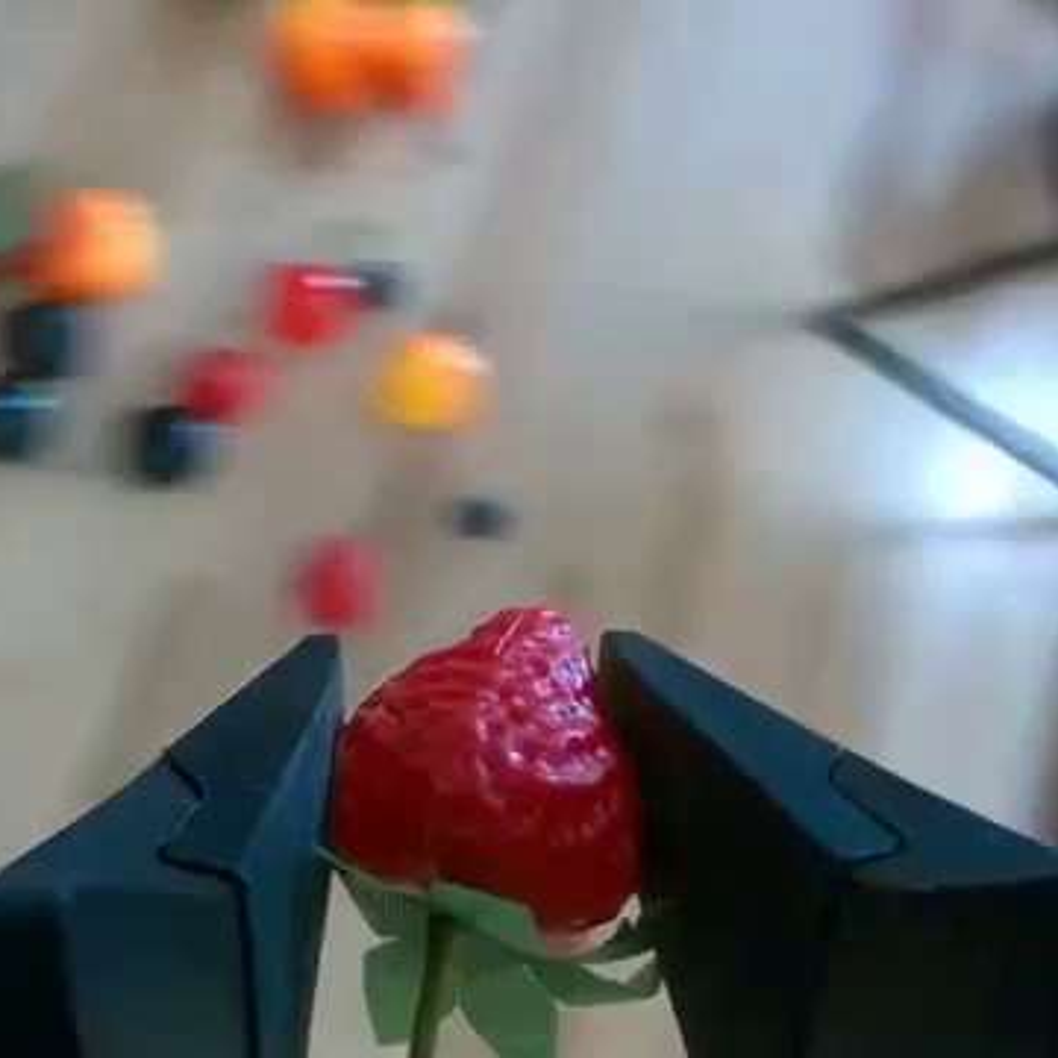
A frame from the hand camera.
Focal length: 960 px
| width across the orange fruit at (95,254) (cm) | 3.2 |
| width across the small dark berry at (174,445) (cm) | 2.2 |
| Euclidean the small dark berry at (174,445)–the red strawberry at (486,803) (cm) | 19.7 |
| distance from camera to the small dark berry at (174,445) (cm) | 26.3 |
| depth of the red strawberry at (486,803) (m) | 0.084 |
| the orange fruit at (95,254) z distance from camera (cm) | 25.3 |
